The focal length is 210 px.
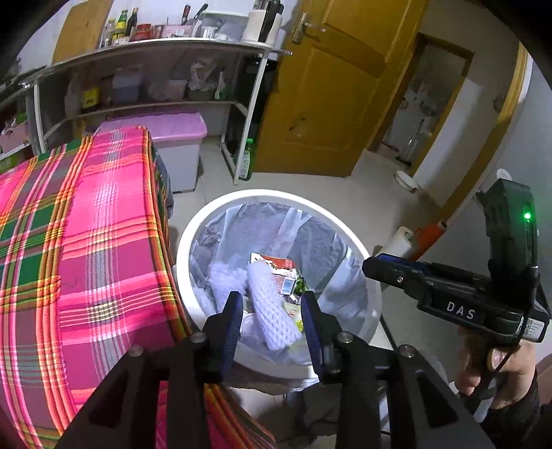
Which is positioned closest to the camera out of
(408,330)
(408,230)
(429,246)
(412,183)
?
(408,330)

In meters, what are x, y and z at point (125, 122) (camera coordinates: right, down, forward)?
(-0.709, -0.568, 0.707)

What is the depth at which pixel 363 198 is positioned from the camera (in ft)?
4.683

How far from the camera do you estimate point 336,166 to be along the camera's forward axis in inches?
55.90

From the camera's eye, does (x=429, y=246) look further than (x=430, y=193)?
No

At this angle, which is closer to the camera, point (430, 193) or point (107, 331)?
point (107, 331)

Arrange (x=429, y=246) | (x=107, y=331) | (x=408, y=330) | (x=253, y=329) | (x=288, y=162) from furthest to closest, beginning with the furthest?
1. (x=288, y=162)
2. (x=429, y=246)
3. (x=408, y=330)
4. (x=253, y=329)
5. (x=107, y=331)

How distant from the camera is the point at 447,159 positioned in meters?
1.598

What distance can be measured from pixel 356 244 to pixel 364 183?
1.557 metres

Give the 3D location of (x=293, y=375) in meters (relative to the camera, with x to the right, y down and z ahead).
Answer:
(0.016, 0.111, 0.150)

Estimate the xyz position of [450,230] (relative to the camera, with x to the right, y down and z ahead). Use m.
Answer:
(0.541, -0.032, 0.480)

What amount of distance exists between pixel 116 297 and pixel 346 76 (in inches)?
52.70

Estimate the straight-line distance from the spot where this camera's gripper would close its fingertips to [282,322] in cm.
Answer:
12.7

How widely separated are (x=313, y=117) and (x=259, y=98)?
32.8 centimetres

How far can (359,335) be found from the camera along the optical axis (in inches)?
7.87

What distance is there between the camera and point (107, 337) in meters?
0.102

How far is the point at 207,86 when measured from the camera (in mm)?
840

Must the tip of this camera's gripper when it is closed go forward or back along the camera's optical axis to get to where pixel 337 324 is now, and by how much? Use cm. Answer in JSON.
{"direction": "back", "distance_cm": 4.2}

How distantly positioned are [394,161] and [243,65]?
261.9cm

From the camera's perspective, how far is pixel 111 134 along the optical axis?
0.877 ft

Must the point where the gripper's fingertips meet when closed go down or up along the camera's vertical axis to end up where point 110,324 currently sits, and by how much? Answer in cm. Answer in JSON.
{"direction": "down", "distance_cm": 2.5}

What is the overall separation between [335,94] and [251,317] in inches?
48.80

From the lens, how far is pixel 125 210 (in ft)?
0.579

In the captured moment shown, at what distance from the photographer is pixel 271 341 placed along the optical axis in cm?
22.7

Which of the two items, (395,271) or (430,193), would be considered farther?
(430,193)

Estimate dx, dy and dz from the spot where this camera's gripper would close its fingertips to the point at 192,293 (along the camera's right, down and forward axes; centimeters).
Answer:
(-7.0, 1.0, 4.0)

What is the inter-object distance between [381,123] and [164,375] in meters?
2.995
